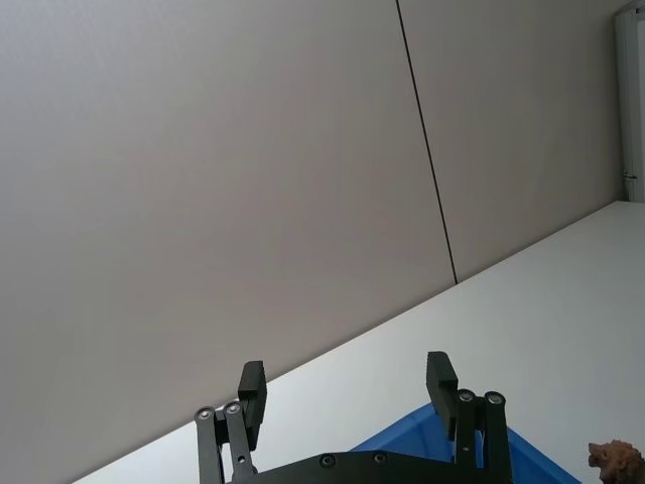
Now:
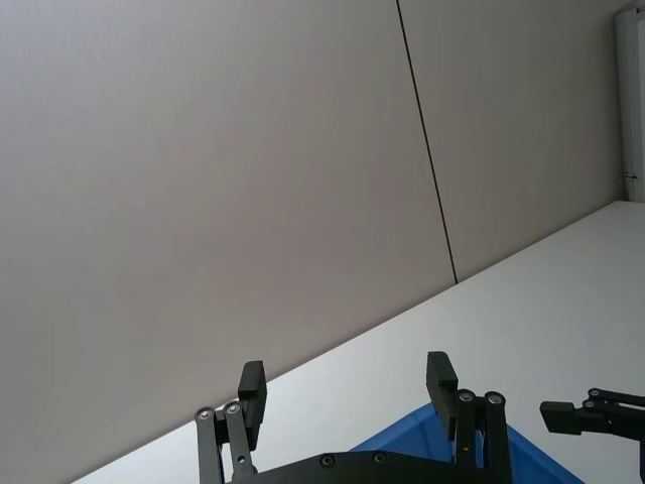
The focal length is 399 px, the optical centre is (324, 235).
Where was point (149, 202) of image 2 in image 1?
[150, 202]
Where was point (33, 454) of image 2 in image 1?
[35, 453]
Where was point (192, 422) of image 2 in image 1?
[193, 422]
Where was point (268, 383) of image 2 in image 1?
[268, 383]
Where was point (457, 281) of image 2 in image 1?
[456, 282]
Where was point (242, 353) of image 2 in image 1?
[241, 353]
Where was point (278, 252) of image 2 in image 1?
[278, 252]
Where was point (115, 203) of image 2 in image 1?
[115, 203]
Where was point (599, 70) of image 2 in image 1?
[599, 69]
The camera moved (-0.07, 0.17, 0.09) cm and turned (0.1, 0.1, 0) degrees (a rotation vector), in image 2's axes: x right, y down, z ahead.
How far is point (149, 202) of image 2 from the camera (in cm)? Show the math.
In image 1: (150, 202)
Lens distortion: small
Corrected for the turn = (150, 202) rotated by (-0.1, -0.1, 0) degrees = (149, 203)
Disparity in y = 203 - 202 = 1 px, too small to triangulate
Depth by eye ≈ 48.4 cm
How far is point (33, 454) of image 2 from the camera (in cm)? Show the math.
In image 1: (35, 453)
Lens distortion: small
Corrected for the turn = (35, 453) rotated by (-0.1, -0.1, 0) degrees = (34, 454)
Disparity in x = 34 - 33 = 1 px, too small to triangulate
Depth by eye ≈ 48.3 cm
